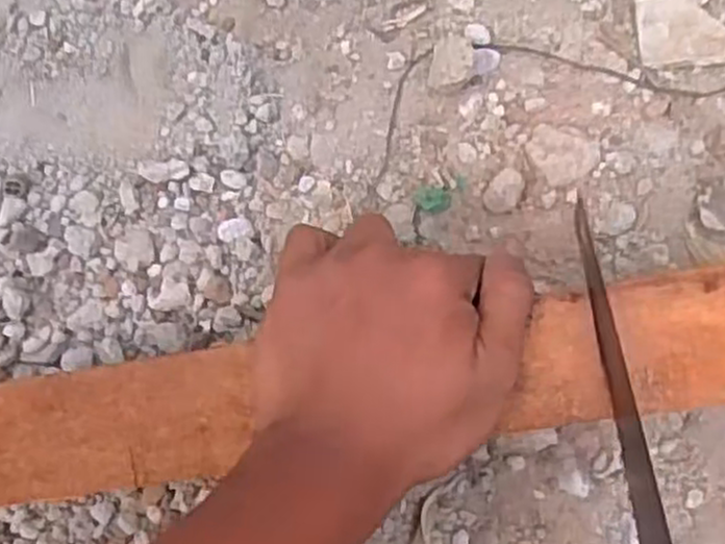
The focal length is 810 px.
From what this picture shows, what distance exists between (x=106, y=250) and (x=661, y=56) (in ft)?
0.993

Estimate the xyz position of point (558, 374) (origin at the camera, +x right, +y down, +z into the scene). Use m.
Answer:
(0.081, 0.043, 0.336)

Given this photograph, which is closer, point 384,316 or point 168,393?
point 384,316

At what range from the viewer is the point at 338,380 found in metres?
0.308

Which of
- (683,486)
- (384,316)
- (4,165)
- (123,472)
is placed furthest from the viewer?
(4,165)

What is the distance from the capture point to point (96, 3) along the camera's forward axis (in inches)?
16.99

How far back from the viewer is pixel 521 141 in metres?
0.424

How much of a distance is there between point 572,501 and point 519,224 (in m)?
0.139

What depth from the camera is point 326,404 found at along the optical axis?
306 mm

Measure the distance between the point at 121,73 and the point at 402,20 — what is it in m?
0.153

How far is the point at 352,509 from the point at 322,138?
215 mm

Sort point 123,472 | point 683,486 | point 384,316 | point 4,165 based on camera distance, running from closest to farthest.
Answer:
point 384,316, point 123,472, point 683,486, point 4,165

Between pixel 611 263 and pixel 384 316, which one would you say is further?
pixel 611 263

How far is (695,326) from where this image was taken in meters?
0.332

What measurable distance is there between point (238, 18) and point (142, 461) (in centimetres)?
23.9

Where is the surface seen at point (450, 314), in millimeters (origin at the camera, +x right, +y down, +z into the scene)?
(33, 16, 309)

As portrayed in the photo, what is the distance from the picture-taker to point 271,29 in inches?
17.40

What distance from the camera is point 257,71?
1.403ft

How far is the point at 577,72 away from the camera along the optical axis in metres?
0.428

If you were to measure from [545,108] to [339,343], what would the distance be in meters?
0.190

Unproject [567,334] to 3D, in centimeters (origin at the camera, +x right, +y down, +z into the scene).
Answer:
(8.4, 2.6, 33.7)

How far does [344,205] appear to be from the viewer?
42.8 centimetres

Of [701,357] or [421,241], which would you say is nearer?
[701,357]
